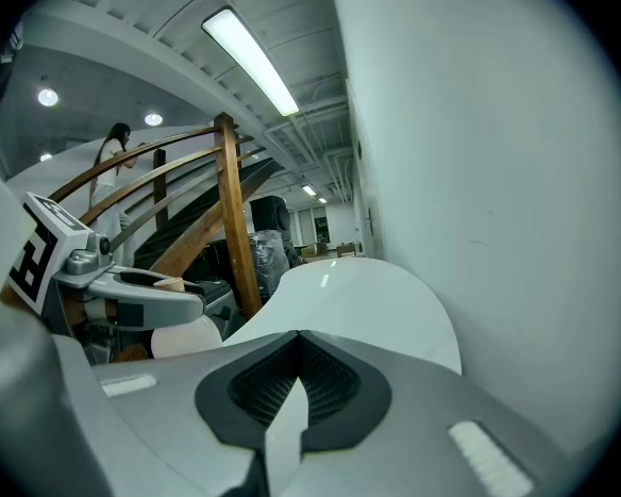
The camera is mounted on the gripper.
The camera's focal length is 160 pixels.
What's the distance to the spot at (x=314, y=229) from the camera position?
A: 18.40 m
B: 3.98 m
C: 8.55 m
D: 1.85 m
B
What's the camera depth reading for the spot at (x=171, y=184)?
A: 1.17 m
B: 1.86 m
B
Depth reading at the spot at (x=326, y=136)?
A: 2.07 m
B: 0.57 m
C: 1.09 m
A
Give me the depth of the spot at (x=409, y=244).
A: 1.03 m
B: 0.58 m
B
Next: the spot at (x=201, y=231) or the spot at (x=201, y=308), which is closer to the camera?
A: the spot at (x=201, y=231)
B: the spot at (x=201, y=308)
B
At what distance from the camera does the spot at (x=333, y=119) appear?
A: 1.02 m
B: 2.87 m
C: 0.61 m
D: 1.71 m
D
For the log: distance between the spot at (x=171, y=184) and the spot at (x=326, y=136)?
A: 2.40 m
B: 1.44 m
A
